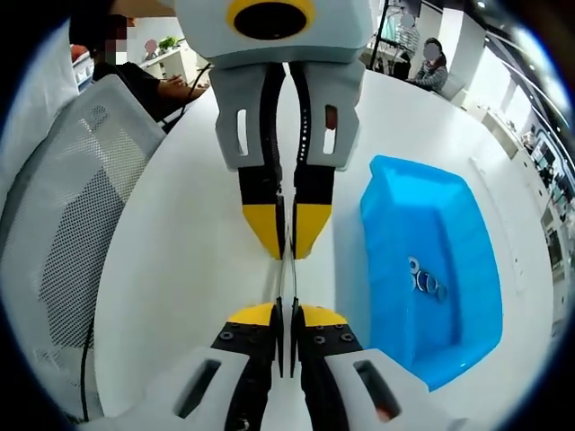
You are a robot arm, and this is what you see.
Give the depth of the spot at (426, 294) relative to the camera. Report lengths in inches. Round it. about 5in
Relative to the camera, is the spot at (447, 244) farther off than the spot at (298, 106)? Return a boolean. false
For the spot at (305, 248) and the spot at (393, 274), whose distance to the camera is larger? the spot at (305, 248)
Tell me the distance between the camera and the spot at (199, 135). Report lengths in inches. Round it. about 9in
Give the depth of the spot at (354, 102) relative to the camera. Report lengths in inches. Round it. about 3in
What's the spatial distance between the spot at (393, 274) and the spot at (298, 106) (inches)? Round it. about 11in
